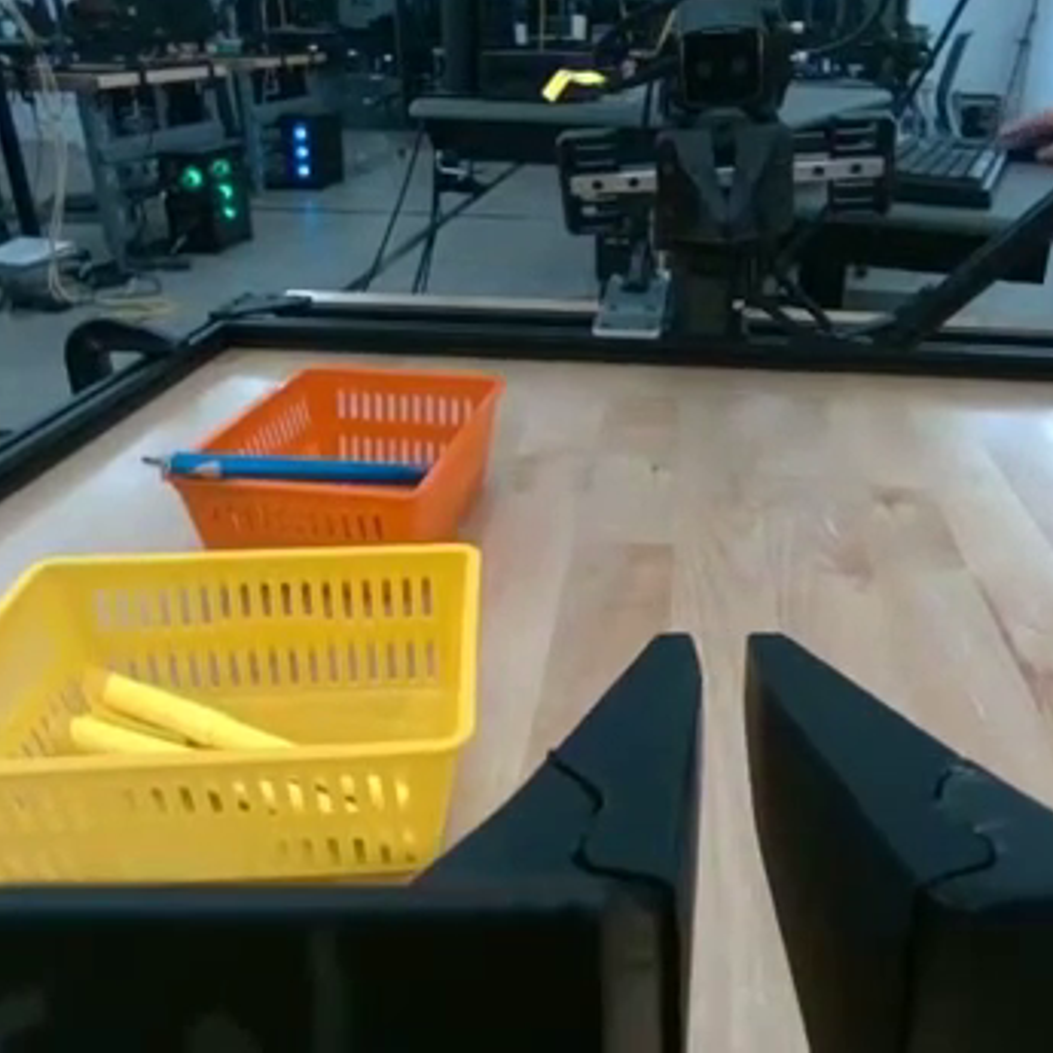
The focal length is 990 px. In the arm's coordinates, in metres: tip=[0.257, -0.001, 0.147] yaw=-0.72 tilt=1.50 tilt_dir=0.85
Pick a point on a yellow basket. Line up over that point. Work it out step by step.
Yellow basket: at (175, 825)
Going straight down, the gripper lands: below the picture
Offset right in the picture ≈ -0.133 m
Offset up in the picture ≈ 0.116 m
Picture right, in the arm's axes = (cos(yaw), sin(yaw)) = (cos(-0.72), sin(-0.72)) = (0.752, -0.659)
Picture up, in the arm's axes = (-sin(yaw), cos(yaw)) = (0.659, 0.752)
Move = offset right * picture right + offset up * picture up = -0.133 * (0.752, -0.659) + 0.116 * (0.659, 0.752) = (-0.024, 0.175) m
Goal = tip + move = (0.257, -0.001) + (-0.024, 0.175) = (0.233, 0.174) m
Distance to move = sqrt((-0.024)^2 + 0.175^2) = 0.177 m
Already lined up (within 0.02 m)? 0.177 >= 0.02, so no
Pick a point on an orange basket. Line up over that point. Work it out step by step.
Orange basket: at (331, 520)
Going straight down, the gripper lands: below the picture
Offset right in the picture ≈ -0.135 m
Offset up in the picture ≈ 0.278 m
Picture right, in the arm's axes = (cos(yaw), sin(yaw)) = (cos(-0.72), sin(-0.72)) = (0.752, -0.659)
Picture up, in the arm's axes = (-sin(yaw), cos(yaw)) = (0.659, 0.752)
Move = offset right * picture right + offset up * picture up = -0.135 * (0.752, -0.659) + 0.278 * (0.659, 0.752) = (0.082, 0.298) m
Goal = tip + move = (0.257, -0.001) + (0.082, 0.298) = (0.339, 0.297) m
Distance to move = sqrt(0.082^2 + 0.298^2) = 0.309 m
Already lined up (within 0.02 m)? 0.309 >= 0.02, so no
